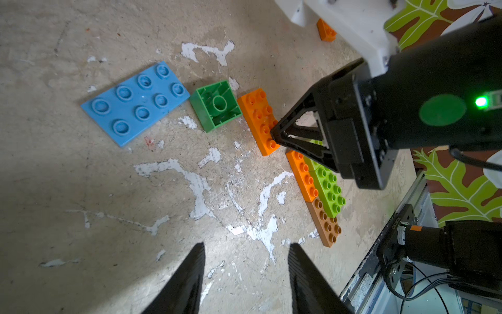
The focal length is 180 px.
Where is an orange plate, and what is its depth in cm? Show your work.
Location: (253, 104)
Edges: (249, 93), (274, 150)
Size in pixels = sqrt((274 - 249)^2 + (150 - 93)^2) = 62 px
True size: about 6.3 cm
Depth = focal length * true size / size in pixels = 180 * 6.3 / 62 = 18.3 cm
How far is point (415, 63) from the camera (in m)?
0.095
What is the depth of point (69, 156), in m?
0.108
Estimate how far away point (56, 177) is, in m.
0.104
